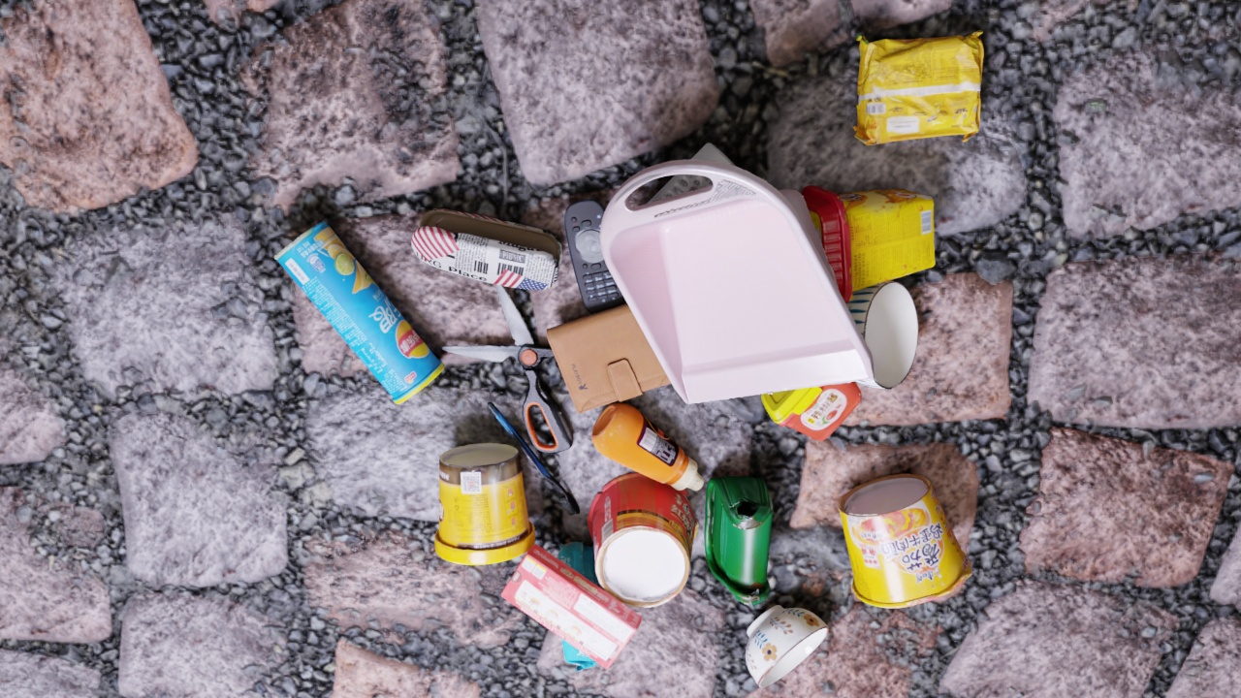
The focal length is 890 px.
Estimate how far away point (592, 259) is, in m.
0.978
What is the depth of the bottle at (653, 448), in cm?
105.0
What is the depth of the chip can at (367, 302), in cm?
99.9
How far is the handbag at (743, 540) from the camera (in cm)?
104.6
